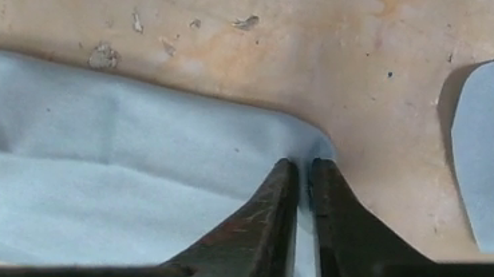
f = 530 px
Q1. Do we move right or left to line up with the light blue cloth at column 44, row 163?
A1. I'd say left.

